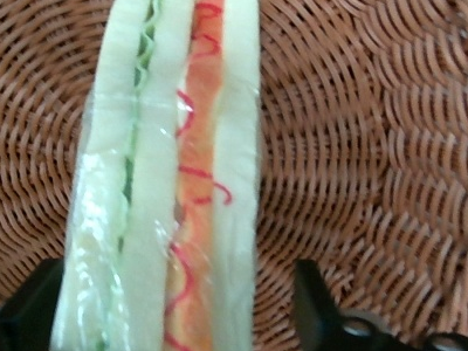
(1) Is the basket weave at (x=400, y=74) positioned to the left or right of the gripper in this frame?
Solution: right
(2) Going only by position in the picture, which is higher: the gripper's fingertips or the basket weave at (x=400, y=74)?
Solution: the basket weave at (x=400, y=74)
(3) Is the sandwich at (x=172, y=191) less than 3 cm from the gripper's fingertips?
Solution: no
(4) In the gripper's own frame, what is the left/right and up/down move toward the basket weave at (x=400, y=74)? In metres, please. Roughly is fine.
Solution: right 0.09, then up 0.07
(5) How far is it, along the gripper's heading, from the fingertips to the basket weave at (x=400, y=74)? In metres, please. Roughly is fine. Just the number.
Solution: 0.03
